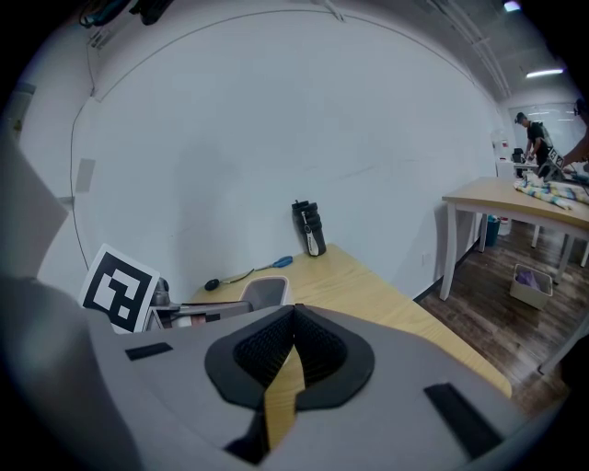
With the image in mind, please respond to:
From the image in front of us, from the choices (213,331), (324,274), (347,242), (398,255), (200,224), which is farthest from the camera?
(398,255)

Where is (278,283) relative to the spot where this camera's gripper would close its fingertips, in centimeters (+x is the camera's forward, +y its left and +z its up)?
(13.7, 2.4, -3.5)

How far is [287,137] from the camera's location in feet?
1.435

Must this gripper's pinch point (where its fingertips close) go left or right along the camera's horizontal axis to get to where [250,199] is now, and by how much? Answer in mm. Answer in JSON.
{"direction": "left", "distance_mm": 151}

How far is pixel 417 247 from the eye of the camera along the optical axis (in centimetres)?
63.4

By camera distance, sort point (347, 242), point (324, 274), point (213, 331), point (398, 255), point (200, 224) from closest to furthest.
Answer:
point (213, 331)
point (324, 274)
point (200, 224)
point (347, 242)
point (398, 255)

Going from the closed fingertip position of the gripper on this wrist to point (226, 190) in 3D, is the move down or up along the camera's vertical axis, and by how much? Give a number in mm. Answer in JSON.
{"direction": "up", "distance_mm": 211}

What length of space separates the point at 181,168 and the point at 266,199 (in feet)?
1.148

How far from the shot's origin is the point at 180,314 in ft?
0.351

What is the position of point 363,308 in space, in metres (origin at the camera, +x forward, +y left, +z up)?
(0.218, -0.122, -0.131)

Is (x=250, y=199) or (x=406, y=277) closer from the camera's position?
(x=250, y=199)

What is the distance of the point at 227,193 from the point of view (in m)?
0.453

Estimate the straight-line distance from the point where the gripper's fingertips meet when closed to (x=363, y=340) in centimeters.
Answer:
6.5

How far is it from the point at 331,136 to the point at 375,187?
27.3cm

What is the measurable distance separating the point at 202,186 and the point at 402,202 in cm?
85.4

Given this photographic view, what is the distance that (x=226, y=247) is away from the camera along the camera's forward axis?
0.494 meters

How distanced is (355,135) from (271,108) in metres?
0.343

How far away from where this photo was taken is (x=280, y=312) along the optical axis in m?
0.094

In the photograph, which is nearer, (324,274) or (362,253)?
(324,274)

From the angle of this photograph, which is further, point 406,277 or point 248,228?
point 406,277

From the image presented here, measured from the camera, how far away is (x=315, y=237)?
441mm

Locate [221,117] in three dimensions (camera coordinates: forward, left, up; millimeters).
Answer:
(383, 272, 434)

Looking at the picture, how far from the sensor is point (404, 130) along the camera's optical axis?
47.8 cm

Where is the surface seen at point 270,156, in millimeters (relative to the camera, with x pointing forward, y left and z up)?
(446, 90, 275)

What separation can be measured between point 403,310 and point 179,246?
27.81 inches

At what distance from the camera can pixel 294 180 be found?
477 mm

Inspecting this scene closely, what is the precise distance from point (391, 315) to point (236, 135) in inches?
25.56
